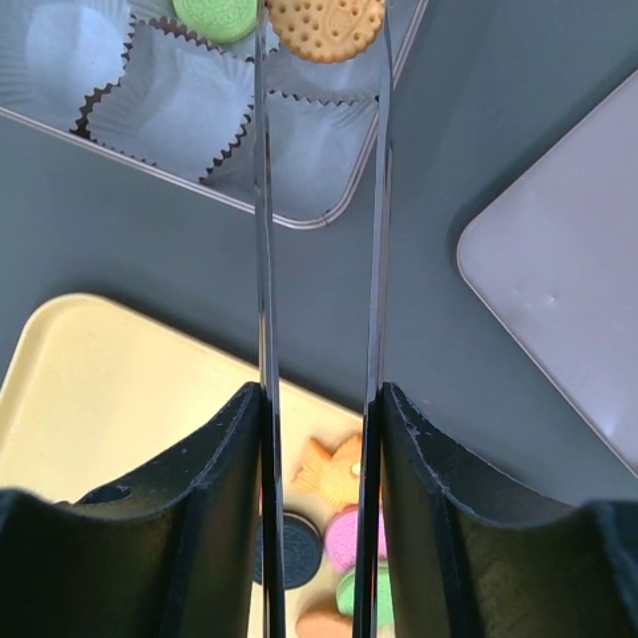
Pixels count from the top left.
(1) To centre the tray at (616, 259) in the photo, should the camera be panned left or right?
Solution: right
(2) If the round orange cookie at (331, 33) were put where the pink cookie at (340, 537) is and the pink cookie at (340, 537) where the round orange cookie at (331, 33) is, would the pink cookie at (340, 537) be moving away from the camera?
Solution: no
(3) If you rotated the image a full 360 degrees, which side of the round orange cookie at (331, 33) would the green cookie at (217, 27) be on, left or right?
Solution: left
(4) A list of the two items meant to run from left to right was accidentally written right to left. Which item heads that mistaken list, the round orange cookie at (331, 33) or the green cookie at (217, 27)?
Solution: the round orange cookie
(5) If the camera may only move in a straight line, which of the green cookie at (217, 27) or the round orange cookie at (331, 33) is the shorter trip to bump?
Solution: the round orange cookie
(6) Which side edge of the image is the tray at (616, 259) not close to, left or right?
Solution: left
